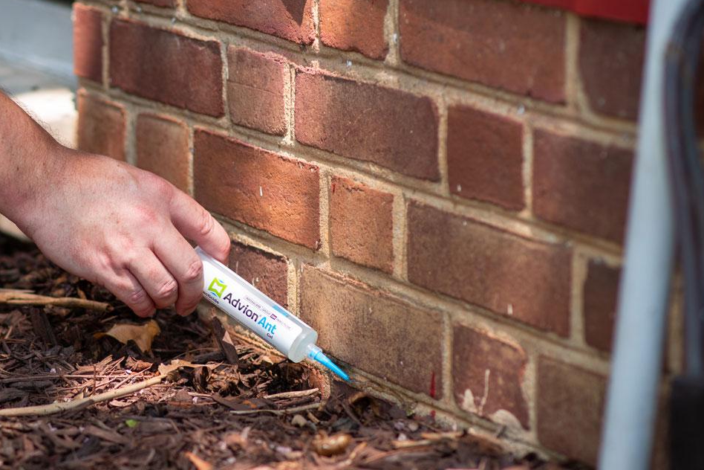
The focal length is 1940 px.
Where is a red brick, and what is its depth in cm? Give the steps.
Pixel: (489, 268)
Edges: (409, 233), (567, 302)
Apparent size = √((567 - 409)² + (302 - 233)²) = 172 px
Physical size ≈ 13.5 cm
Depth = focal length · physical size / apparent size = 1940 · 13.5 / 172 = 152.3 cm
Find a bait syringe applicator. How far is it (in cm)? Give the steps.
Pixel: (261, 314)
Edges: (195, 249), (349, 380)
Apparent size = √((349 - 195)² + (380 - 249)²) = 202 px
Physical size ≈ 17.6 cm
Depth = focal length · physical size / apparent size = 1940 · 17.6 / 202 = 169.0 cm
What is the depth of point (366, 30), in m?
1.578
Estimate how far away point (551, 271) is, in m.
1.469
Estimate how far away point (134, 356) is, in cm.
175.6
